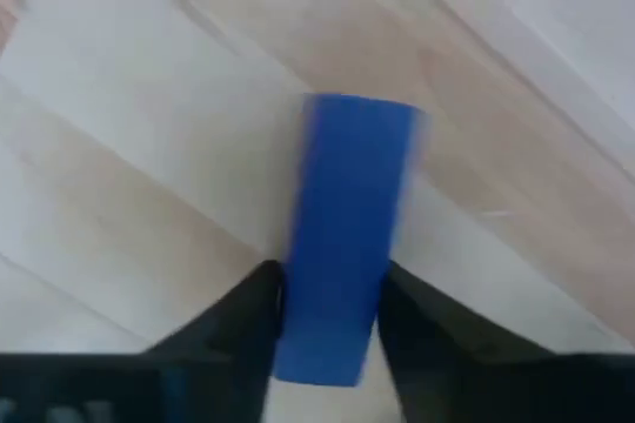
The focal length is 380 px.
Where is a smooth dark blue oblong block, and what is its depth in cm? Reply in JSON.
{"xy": [349, 229], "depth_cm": 8.9}
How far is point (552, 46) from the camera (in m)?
0.090
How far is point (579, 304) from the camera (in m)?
0.110
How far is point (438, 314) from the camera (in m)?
0.073
